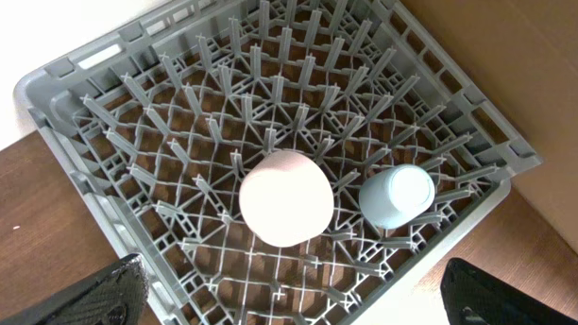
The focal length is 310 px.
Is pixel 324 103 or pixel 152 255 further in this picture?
pixel 324 103

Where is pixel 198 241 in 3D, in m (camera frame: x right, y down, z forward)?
(-0.123, 0.108, 0.419)

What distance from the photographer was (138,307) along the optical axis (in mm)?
92

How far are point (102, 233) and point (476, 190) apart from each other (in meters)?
0.56

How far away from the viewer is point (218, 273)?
0.41 metres

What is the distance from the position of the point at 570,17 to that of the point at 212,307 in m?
0.52

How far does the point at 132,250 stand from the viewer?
0.34 m

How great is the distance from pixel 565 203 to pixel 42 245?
28.77 inches

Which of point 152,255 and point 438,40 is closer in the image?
point 152,255

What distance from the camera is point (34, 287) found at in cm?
40.0

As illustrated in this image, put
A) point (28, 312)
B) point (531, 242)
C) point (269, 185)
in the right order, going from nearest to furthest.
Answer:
point (28, 312) → point (269, 185) → point (531, 242)

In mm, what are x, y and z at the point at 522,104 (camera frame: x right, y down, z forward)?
(307, -76, 396)

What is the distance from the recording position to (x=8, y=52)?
0.33 meters

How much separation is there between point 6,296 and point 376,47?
64.1cm

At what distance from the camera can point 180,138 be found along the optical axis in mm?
459

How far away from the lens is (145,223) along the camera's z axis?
427 millimetres

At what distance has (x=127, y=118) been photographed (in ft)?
1.52

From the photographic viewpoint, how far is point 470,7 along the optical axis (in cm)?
38.0

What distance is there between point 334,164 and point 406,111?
156 mm

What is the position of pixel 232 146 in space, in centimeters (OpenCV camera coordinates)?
(-8.5, -2.4, 46.3)

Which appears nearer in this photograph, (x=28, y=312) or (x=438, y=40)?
(x=28, y=312)

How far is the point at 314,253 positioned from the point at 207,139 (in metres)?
0.23

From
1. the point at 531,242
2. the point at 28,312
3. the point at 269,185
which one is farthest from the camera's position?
the point at 531,242
